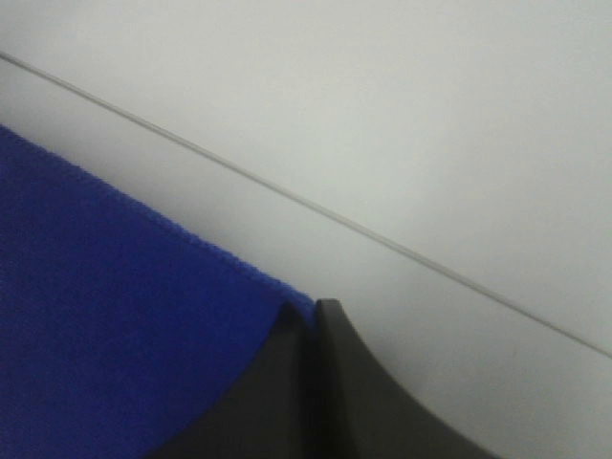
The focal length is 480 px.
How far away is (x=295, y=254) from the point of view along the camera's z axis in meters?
0.219

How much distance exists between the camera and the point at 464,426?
0.625ft

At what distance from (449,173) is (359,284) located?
2.83 inches

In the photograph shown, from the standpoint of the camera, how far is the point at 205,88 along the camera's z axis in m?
0.254

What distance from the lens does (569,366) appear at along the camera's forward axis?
0.201 meters

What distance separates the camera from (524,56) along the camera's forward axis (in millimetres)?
260

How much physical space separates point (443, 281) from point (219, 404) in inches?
6.24

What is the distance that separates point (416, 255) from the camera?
217mm

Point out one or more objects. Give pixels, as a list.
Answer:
- towel (105, 306)

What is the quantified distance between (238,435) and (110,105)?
221 mm

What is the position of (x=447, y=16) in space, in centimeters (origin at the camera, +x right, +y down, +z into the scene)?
(8.0, -11.1, 27.3)

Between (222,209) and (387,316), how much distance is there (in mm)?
91

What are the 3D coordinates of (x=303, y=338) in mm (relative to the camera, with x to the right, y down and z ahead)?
(-1, 26, 100)

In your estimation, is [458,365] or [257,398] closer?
[257,398]

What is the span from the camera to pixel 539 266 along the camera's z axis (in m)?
0.216

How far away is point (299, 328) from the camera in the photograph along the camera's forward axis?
10.1cm

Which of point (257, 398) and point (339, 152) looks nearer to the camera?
point (257, 398)

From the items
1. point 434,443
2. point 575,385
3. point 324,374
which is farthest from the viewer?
point 575,385
